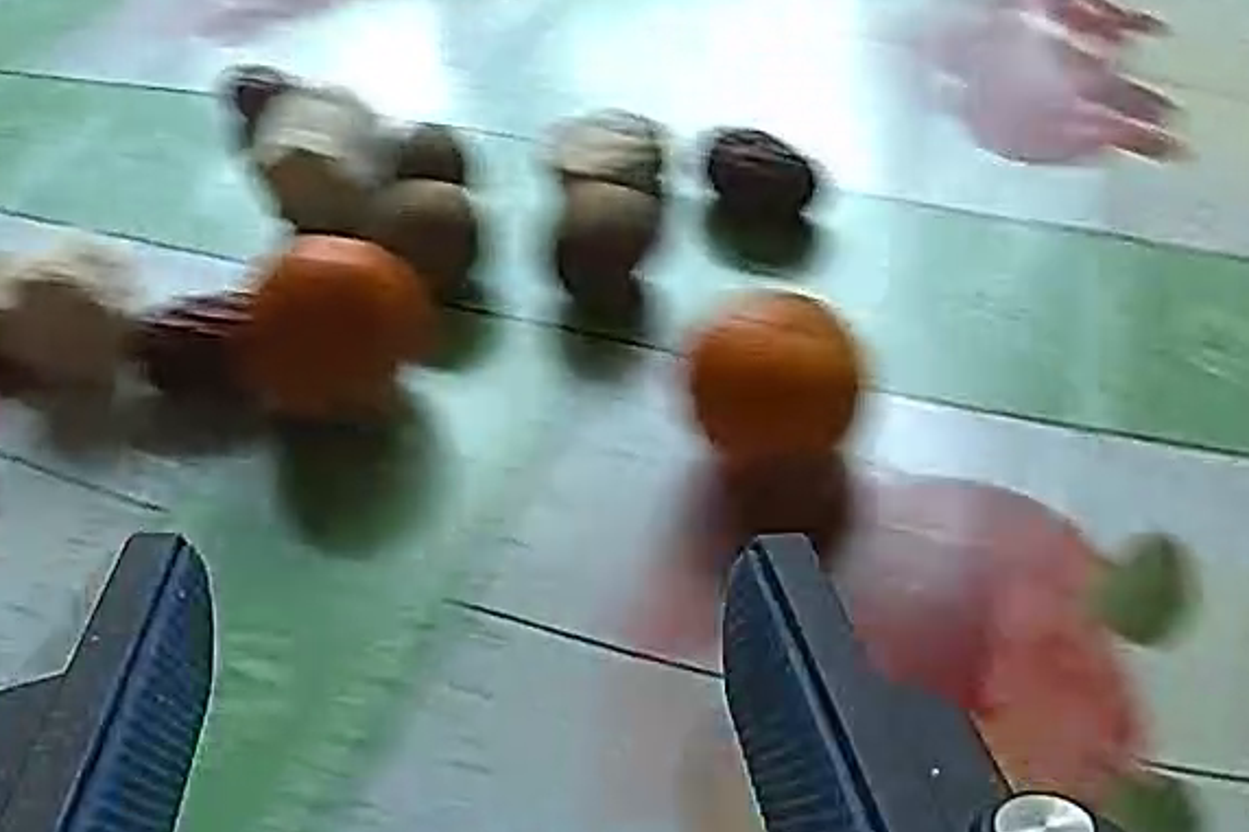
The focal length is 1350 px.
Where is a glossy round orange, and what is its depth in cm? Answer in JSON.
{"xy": [343, 313], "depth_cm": 24.0}
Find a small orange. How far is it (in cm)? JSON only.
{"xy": [767, 361], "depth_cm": 21.8}
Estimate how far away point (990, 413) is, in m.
0.233
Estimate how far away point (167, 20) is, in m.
0.399
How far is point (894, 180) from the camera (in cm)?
29.2
